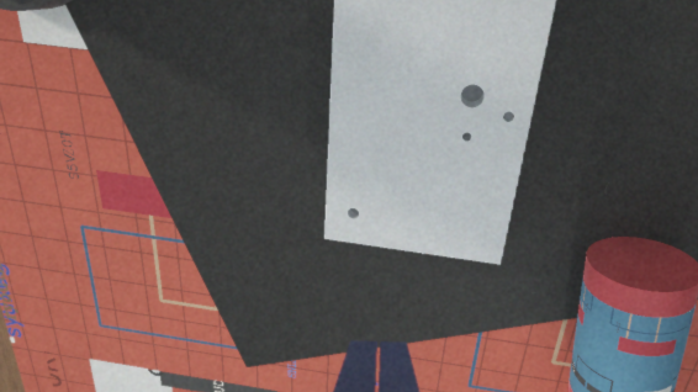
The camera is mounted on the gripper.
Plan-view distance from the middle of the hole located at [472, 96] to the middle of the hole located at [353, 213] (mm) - 89 millimeters
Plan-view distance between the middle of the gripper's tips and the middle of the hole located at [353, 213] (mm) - 49 millimeters
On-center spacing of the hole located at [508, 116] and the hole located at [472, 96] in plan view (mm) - 20 millimeters
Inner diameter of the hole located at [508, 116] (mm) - 5 millimeters
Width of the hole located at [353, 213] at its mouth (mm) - 6 millimeters
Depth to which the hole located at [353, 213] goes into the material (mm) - 8 millimeters
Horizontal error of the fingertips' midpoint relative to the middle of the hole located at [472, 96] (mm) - 42 millimeters
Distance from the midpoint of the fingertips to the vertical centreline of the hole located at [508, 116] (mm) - 48 millimeters
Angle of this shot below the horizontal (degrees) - 63°
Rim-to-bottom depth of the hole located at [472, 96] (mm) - 13 millimeters
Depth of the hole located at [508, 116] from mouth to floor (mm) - 6 millimeters
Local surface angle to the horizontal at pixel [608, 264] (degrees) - 90°
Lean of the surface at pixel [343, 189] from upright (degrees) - 90°
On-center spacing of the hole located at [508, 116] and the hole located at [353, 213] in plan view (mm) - 96 millimeters
